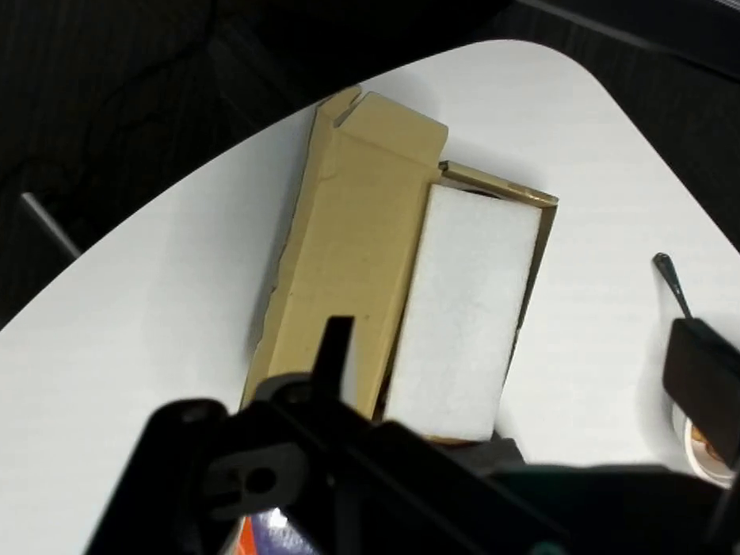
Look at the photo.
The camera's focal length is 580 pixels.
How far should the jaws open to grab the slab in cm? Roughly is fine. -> A grasp on the slab requires a jaw opening of about 11 cm.
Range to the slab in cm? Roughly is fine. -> The distance from the camera to the slab is 54 cm.
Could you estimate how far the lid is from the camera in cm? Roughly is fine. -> The lid has a depth from the camera of 49 cm.
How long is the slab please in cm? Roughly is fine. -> At its longest, the slab measures roughly 23 cm.
